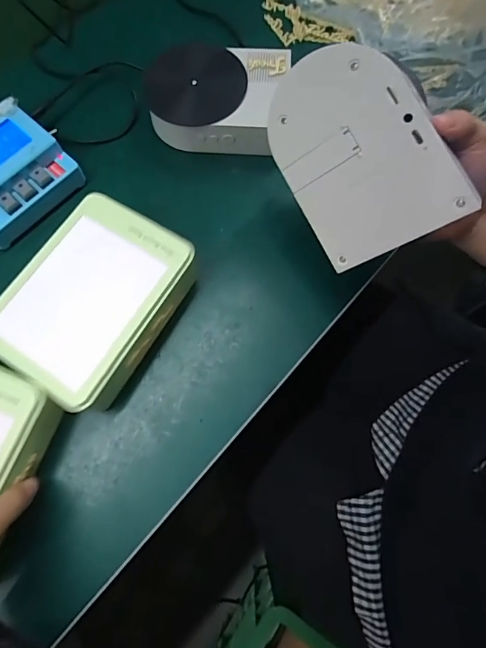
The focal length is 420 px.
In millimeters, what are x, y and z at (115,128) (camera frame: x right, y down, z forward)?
(-130, -202, 390)

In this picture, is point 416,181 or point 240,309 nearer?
point 416,181

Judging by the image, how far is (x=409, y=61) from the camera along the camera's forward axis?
400 millimetres

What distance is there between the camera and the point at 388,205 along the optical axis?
26.6cm

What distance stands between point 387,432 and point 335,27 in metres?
0.425

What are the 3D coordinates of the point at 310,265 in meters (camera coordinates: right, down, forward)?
(0.058, -0.056, 0.367)

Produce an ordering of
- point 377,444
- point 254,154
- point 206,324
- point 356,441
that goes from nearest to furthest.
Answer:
point 206,324
point 254,154
point 377,444
point 356,441

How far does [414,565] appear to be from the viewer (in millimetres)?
386

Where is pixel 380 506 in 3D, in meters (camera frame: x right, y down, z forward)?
(0.118, 0.152, 0.415)

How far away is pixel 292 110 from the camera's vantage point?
10.69 inches

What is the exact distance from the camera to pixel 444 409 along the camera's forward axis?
42.8 centimetres

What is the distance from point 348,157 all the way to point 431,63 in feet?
0.807

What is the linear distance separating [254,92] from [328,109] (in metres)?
0.128

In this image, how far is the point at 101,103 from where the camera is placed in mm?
391

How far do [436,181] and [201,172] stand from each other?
219 mm

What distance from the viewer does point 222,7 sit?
0.441 meters

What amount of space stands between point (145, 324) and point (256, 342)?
95 millimetres

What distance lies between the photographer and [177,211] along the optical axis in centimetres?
37.6

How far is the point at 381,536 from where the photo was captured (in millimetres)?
408

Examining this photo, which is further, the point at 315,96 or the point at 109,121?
the point at 109,121

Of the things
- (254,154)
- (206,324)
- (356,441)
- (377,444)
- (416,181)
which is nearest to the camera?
(416,181)

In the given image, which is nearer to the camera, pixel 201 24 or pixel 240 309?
pixel 240 309
